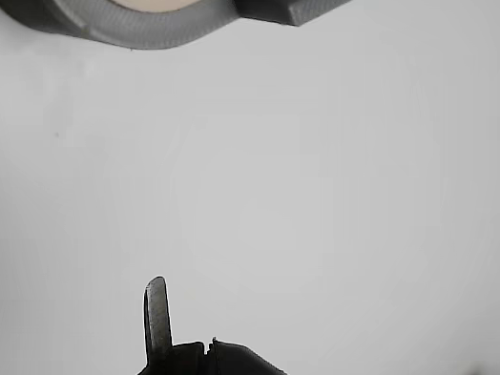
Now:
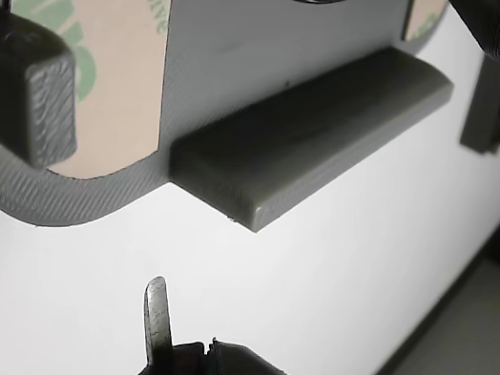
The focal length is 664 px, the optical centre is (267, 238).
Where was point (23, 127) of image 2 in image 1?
out of view
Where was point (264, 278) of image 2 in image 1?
[430, 161]
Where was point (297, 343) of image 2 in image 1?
[488, 239]
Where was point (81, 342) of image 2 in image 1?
[241, 207]
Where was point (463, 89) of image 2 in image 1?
out of view
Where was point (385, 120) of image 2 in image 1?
out of view
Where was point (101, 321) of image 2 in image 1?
[258, 187]
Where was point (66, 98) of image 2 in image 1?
out of view
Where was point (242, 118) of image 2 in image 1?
out of view
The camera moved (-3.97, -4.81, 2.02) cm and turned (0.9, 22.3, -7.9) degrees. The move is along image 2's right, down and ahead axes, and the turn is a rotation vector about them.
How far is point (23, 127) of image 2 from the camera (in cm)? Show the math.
Match in image 1: out of view, so can't triangulate
Estimated depth ≈ 6.4 cm
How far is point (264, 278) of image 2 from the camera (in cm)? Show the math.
Match in image 1: (430, 161)
Lens distortion: too large to triangulate
Estimated depth ≈ 30.4 cm
